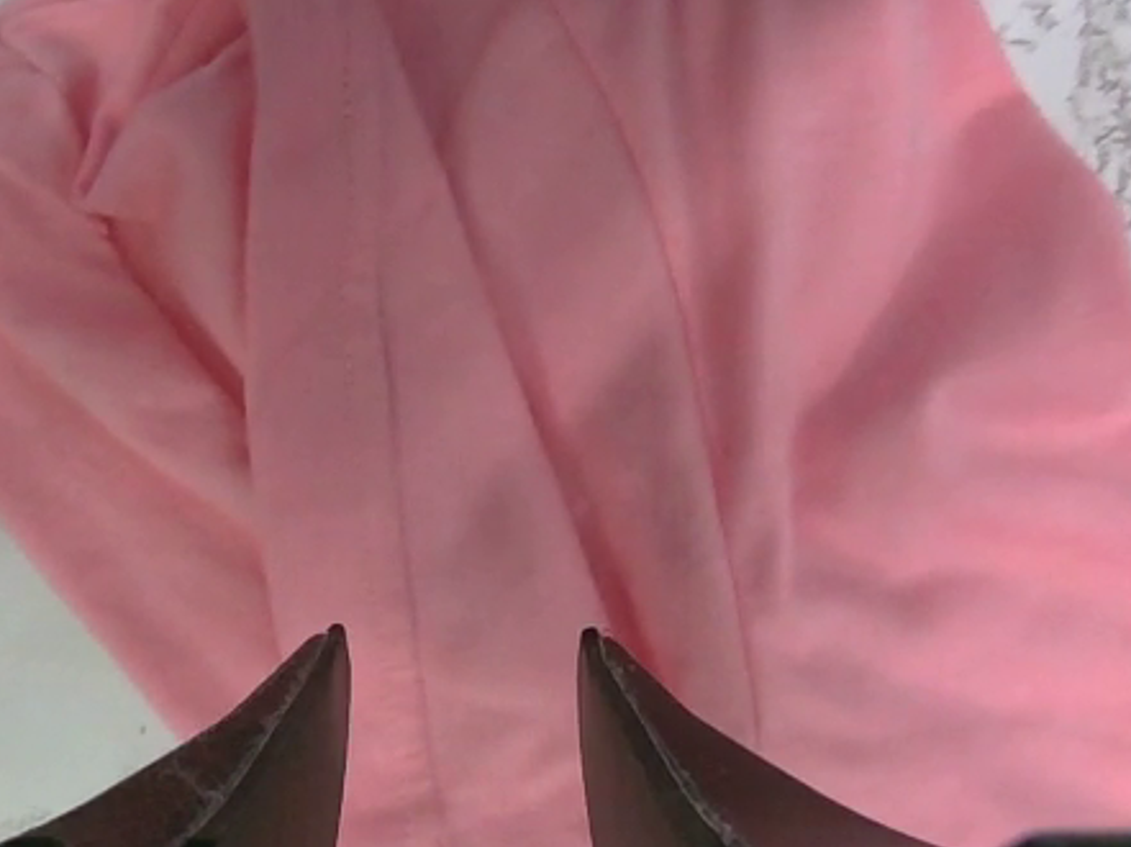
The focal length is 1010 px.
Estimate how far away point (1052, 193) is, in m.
0.17
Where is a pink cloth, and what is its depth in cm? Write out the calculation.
Pixel: (462, 281)
Edge pixels: (137, 678), (1079, 165)
Span in pixels = √((1079 − 137)² + (678 − 165)²) = 1073 px
Real span ≈ 19.3 cm
Distance = focal length × real span / span in pixels = 1010 × 19.3 / 1073 = 18.2 cm
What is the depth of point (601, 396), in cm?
17.2
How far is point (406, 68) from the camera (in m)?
0.16
